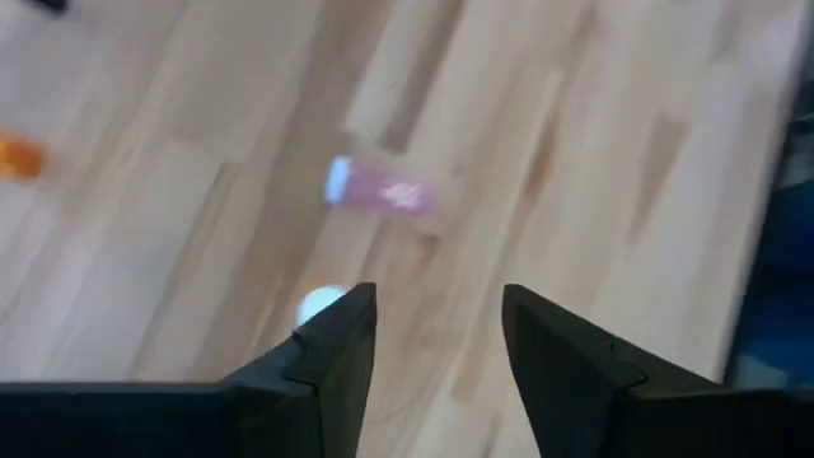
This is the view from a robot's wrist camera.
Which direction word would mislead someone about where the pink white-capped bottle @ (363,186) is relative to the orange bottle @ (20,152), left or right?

left

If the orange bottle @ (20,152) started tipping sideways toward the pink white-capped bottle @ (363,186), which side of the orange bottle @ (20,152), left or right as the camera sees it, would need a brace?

right

